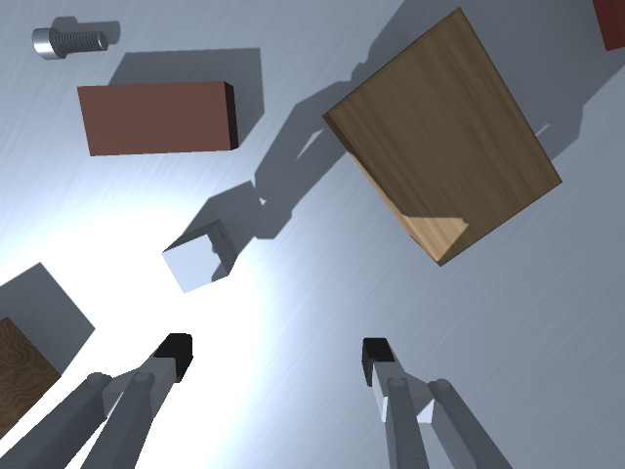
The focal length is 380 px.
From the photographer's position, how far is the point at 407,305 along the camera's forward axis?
0.212 meters

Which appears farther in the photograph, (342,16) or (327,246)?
(327,246)

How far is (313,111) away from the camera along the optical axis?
0.182m

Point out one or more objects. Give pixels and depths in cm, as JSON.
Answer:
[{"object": "block", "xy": [200, 256], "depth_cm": 17.1}, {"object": "bolt", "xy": [66, 43], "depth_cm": 16.3}]

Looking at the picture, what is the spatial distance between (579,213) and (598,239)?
20 millimetres

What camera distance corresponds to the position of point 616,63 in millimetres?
180

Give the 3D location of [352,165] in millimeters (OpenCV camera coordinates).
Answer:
(20, -35, 190)

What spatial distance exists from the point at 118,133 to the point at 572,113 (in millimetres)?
212

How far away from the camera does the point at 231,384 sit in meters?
0.223

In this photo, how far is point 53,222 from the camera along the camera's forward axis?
194mm

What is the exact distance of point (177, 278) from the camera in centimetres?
17.4

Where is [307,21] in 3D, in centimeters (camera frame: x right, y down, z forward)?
(-0.2, -9.7, 17.2)

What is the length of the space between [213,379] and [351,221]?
123 mm

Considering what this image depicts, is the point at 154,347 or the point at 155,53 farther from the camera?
the point at 154,347

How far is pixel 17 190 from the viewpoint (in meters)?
0.189

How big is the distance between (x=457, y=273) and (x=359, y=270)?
0.054 metres

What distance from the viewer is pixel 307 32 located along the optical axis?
0.567 feet

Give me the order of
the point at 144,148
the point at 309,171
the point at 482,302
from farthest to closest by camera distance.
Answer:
the point at 482,302, the point at 309,171, the point at 144,148
